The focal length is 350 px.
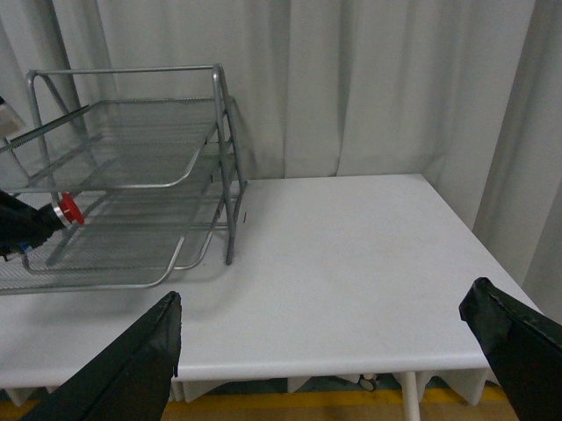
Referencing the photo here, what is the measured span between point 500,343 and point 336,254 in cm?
46.2

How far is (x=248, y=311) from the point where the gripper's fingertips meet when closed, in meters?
0.366

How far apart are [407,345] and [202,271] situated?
0.294 m

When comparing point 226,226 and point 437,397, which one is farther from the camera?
point 437,397

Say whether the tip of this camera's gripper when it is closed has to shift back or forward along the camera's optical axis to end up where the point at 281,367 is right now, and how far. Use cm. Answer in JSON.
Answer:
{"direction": "forward", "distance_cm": 27.7}

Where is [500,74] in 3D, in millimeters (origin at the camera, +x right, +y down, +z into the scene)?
(377, -241, 596)

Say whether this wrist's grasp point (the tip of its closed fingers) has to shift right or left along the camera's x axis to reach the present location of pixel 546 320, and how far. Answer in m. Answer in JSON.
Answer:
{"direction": "right", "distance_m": 0.053}

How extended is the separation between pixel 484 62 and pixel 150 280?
0.642 metres

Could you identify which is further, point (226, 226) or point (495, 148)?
point (495, 148)

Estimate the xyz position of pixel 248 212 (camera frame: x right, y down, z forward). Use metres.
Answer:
(-0.061, -0.004, 0.658)

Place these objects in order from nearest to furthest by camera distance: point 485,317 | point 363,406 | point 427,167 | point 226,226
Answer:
point 485,317
point 226,226
point 427,167
point 363,406

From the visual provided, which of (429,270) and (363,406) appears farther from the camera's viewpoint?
(363,406)

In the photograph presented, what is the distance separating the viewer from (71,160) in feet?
1.751

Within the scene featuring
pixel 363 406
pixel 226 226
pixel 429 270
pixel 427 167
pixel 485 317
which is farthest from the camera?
pixel 363 406

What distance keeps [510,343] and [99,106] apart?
2.456 feet

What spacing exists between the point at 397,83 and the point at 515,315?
668 millimetres

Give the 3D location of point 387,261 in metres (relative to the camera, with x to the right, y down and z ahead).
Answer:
(0.160, 0.071, 0.528)

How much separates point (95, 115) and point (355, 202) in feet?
1.751

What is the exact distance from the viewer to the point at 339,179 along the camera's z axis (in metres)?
0.767

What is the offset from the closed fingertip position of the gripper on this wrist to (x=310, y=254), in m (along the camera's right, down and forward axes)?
(0.037, 0.040, 0.447)

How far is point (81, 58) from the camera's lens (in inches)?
24.21

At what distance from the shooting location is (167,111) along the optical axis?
0.669 metres

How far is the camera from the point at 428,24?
61.0cm

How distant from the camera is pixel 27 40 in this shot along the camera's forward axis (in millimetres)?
591

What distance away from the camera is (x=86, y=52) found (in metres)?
0.611

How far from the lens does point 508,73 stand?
594 mm

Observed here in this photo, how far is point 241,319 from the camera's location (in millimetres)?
438
